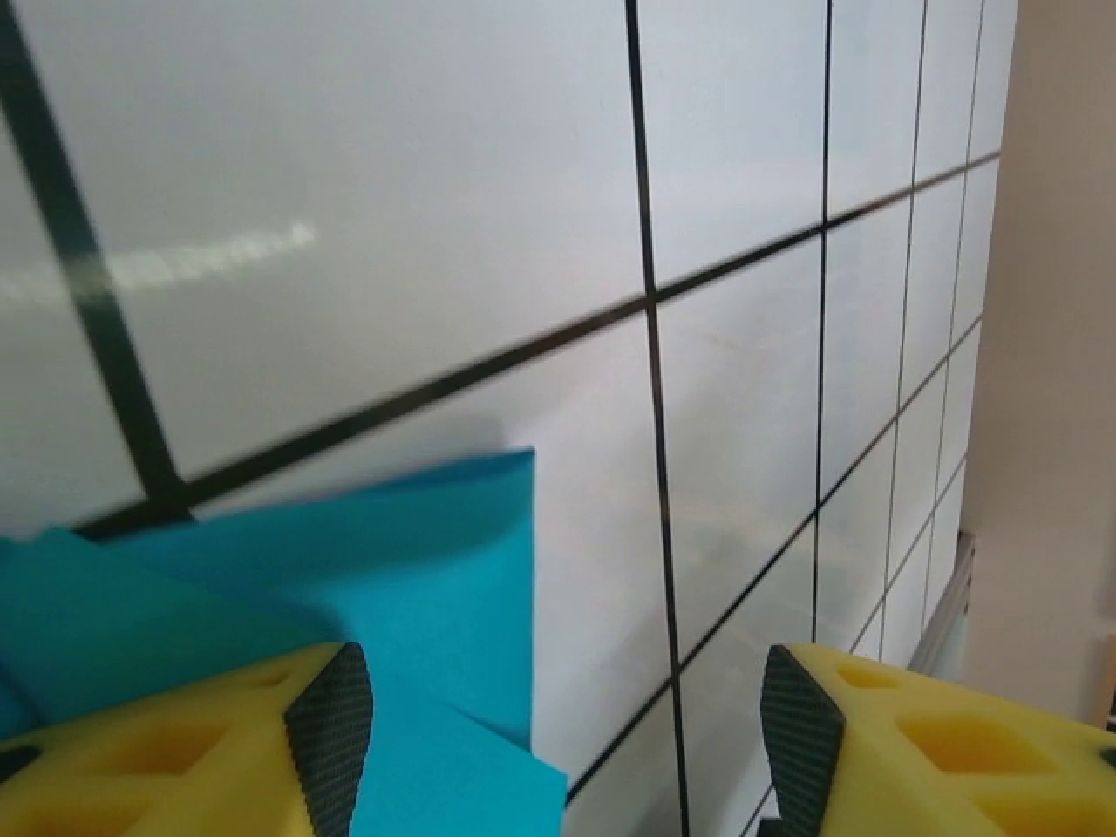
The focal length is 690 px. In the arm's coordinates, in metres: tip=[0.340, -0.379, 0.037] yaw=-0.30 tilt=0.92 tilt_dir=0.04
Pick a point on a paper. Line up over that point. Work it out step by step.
Paper: pixel (401, 558)
Where the gripper would land: (448, 622)
Error right in the picture ≈ -0.008 m
Error up in the picture ≈ 0.012 m
Picture right, in the arm's axes = (cos(yaw), sin(yaw)) = (cos(-0.30), sin(-0.30)) = (0.955, -0.296)
Picture up, in the arm's axes = (-sin(yaw), cos(yaw)) = (0.296, 0.955)
Move = error right * picture right + error up * picture up = -0.008 * (0.955, -0.296) + 0.012 * (0.296, 0.955) = (-0.004, 0.014) m
Goal = tip + move = (0.340, -0.379) + (-0.004, 0.014) = (0.336, -0.365) m
Length of the move = sqrt((-0.004)^2 + 0.014^2) = 0.015 m
Lined up before moving (within 0.02 m)? 0.015 < 0.02, so yes
